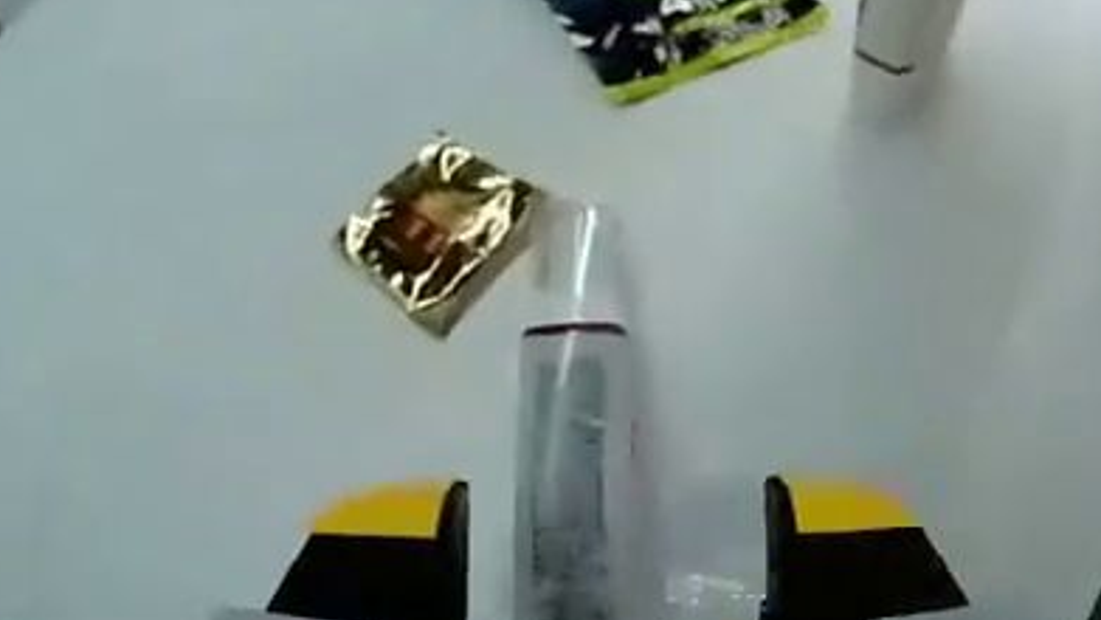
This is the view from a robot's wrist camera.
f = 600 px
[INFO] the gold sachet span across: 60 mm
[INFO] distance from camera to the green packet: 268 mm
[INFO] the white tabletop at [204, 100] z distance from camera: 277 mm
